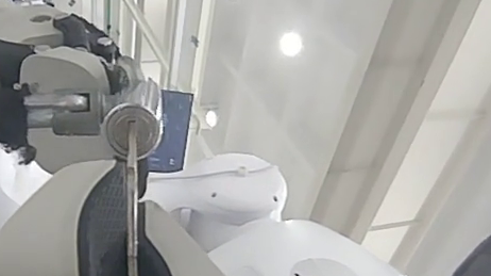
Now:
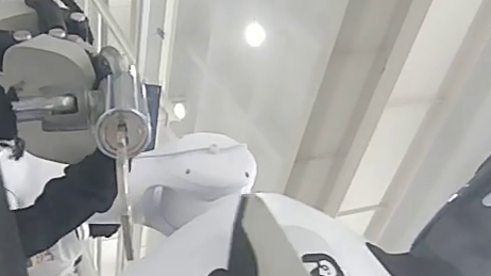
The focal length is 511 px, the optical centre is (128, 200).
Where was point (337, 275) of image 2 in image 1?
out of view
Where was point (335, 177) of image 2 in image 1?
[368, 190]
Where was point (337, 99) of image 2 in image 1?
[373, 112]
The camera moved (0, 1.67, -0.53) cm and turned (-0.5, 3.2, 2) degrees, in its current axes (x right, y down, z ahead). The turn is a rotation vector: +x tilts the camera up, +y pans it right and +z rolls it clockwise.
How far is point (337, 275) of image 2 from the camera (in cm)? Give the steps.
Same point in image 1: out of view, so can't triangulate
Estimated depth ≈ 39.7 cm
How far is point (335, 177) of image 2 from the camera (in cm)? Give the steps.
Same point in image 1: (368, 190)
Lens distortion: small
Corrected for the turn = (368, 190) rotated by (0.5, -3.2, -2) degrees = (334, 178)
Disparity in x = 334 − 335 = -1 px, too small to triangulate
Estimated depth ≈ 504.0 cm
